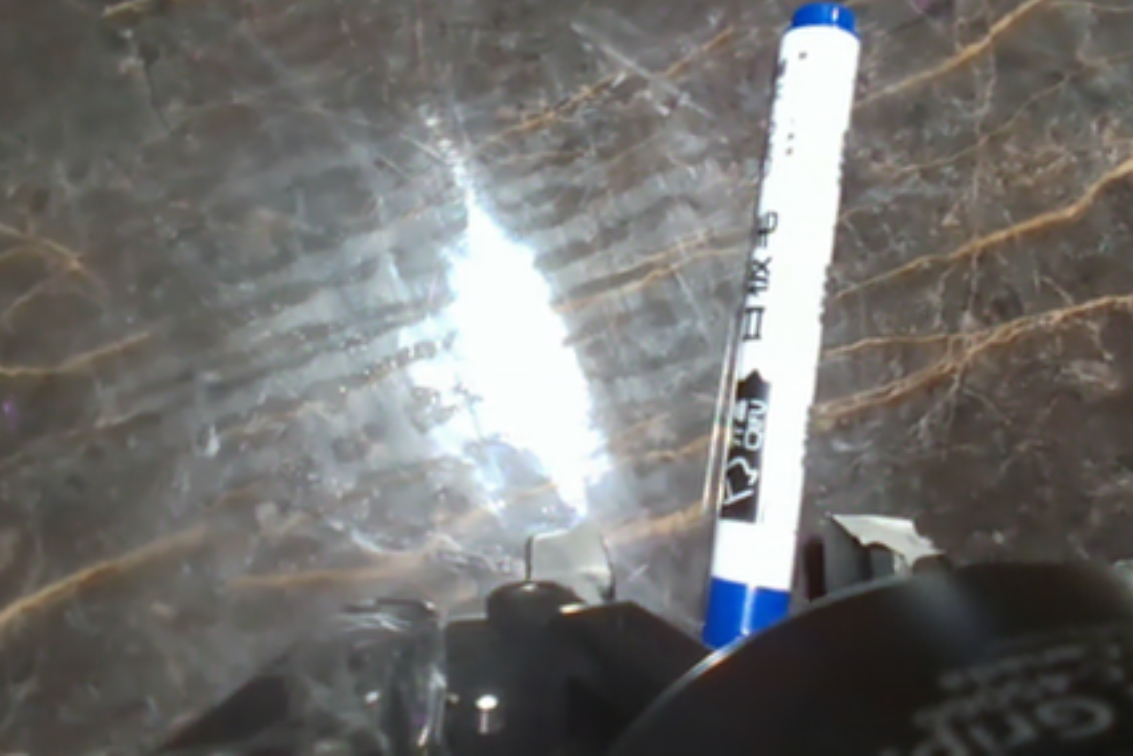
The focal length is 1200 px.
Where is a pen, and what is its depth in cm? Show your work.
Pixel: (776, 348)
Edge pixels: (738, 320), (820, 330)
Size in the image = sqrt((820 - 738)^2 + (330 - 320)^2) = 83 px
Actual size ≈ 1.5 cm
Distance from the camera = focal length * actual size / size in the image = 1200 * 1.5 / 83 = 21.7 cm
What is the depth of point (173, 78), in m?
0.252
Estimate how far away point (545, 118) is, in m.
0.247
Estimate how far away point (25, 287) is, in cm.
24.4
